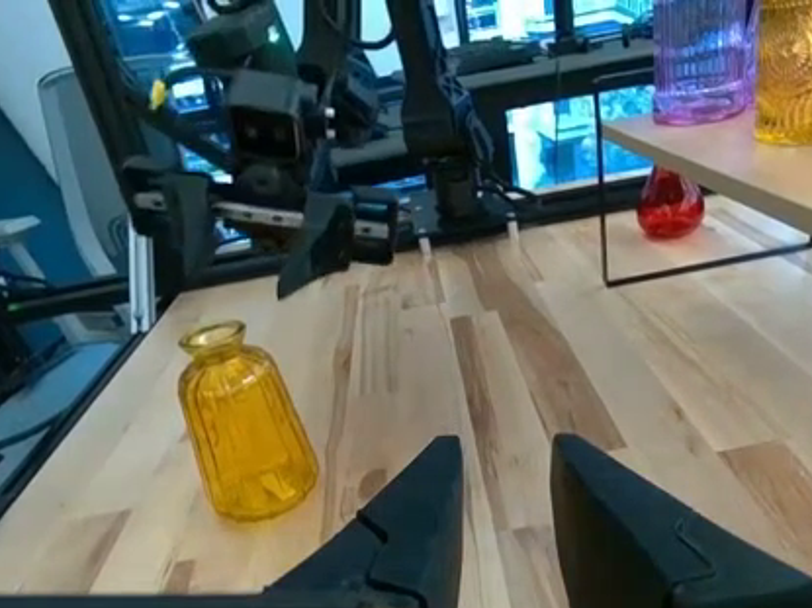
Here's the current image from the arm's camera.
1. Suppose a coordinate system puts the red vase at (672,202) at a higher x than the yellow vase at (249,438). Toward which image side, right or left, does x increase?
Right.
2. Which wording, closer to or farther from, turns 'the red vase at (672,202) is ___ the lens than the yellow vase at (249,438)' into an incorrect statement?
Closer to.
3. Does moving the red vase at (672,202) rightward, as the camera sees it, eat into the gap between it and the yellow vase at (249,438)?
No.
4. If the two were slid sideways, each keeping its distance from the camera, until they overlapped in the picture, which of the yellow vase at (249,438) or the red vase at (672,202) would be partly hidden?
The red vase.
